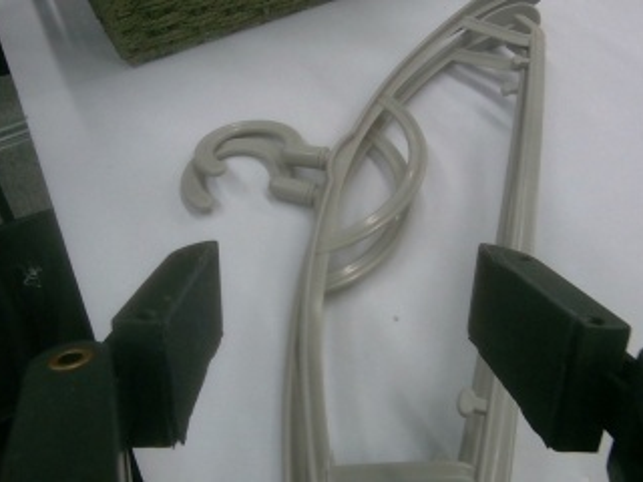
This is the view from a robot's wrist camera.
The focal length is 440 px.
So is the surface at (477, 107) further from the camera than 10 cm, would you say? yes
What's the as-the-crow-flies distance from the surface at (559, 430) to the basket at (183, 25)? about 33.4 cm
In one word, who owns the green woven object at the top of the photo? Unknown
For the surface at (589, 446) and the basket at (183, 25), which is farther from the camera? the basket at (183, 25)
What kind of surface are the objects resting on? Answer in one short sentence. They are resting on a smooth white surface.
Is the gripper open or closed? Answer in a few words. It is open.
